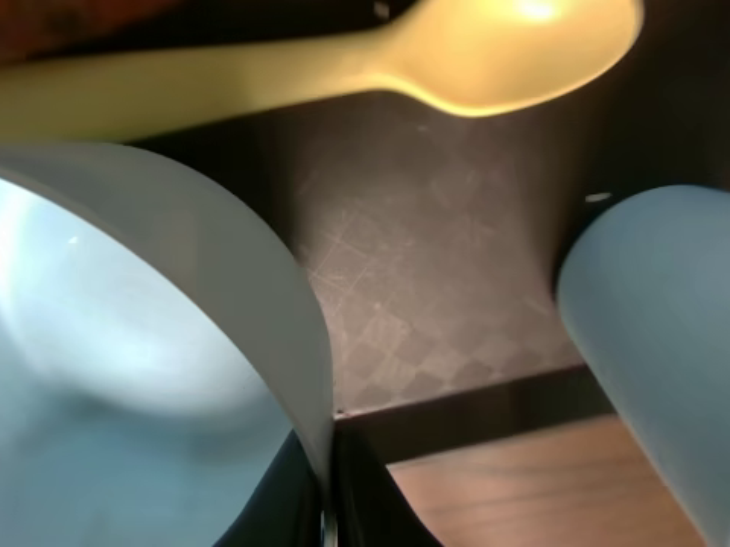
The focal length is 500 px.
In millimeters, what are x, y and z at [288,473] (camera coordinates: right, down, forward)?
(-11, 29, 70)

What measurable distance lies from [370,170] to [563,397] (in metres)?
0.11

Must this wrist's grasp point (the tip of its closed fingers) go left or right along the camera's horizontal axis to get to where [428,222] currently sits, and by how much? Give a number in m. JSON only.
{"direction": "right", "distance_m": 0.027}

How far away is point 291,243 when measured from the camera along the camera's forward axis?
0.14 m

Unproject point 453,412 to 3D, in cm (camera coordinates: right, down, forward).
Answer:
(3.1, 4.9, 17.6)

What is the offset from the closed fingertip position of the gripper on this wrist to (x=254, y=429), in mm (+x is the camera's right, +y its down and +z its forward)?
(-21, 10, 41)

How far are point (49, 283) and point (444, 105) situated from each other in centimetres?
10.5

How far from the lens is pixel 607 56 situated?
0.11 m

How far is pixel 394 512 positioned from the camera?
0.200 ft

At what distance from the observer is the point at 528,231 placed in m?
0.15

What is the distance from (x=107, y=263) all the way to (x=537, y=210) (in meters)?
0.12

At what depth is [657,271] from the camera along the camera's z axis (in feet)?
0.39

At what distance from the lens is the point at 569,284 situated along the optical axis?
0.487ft

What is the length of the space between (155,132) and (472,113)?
7.3cm

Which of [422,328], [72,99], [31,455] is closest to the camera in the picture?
[72,99]

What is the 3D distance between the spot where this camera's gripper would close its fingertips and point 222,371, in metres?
0.05

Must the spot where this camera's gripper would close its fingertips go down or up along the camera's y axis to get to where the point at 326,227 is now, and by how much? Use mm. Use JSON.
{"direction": "up", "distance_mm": 47}

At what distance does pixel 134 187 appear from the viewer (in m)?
0.08

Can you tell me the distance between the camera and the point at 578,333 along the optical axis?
0.15 meters

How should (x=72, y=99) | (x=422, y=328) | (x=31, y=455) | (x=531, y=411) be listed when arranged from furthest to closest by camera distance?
(x=531, y=411), (x=422, y=328), (x=31, y=455), (x=72, y=99)

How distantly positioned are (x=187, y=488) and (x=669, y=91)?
16.7cm

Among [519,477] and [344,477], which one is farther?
[519,477]

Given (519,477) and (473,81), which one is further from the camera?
(519,477)

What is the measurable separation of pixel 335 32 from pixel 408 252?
0.06 m

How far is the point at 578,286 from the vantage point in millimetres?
144

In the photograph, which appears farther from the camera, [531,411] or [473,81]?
[531,411]

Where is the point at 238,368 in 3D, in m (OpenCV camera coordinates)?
(-0.035, 0.026, 0.131)
